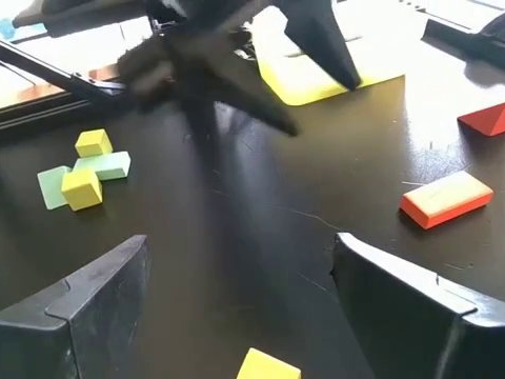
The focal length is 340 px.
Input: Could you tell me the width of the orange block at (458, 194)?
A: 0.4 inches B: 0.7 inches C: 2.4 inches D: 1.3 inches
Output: D: 1.3 inches
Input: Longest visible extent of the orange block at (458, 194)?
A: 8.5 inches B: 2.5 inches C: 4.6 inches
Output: B: 2.5 inches
